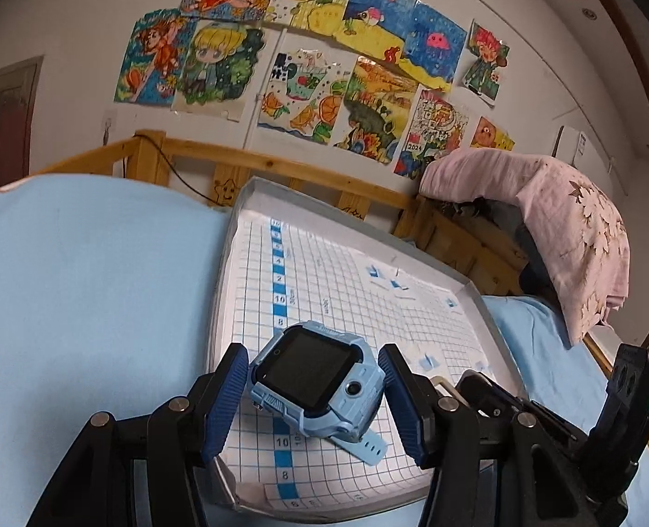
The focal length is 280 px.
I need to know which is nearer the camera, pixel column 474, row 397 or pixel column 524, row 163. Reply in plain English.
Answer: I'd say pixel column 474, row 397.
Pixel column 211, row 422 or pixel column 96, row 335: which one is nearer the camera? Reply in plain English.
Answer: That's pixel column 211, row 422.
Tell me the distance from the camera to pixel column 468, row 395. Report lengths in m. Reply in plain English.
Answer: That's 0.168m.
Estimate how far pixel column 258, row 38 lies from pixel column 474, row 397 in the physical scene. Report lengths in m. Reply in plain English.
Answer: Roughly 1.049m in a straight line.
